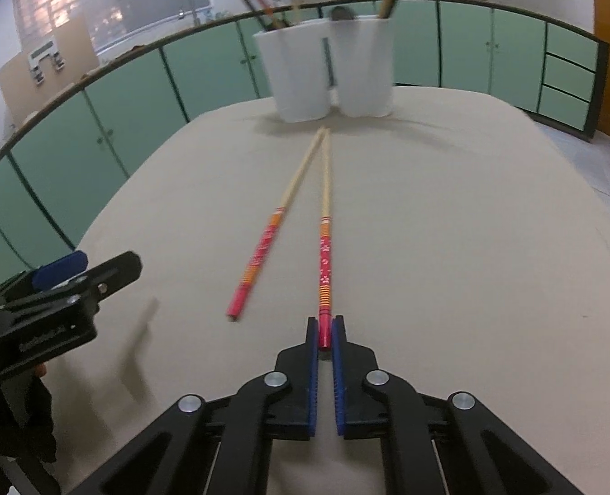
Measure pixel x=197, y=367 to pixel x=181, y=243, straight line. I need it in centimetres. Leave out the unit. 10.7
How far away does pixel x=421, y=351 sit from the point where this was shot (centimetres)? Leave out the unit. 11.4
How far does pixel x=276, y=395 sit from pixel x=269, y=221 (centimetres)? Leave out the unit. 14.1
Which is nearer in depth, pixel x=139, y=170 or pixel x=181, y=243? pixel x=181, y=243
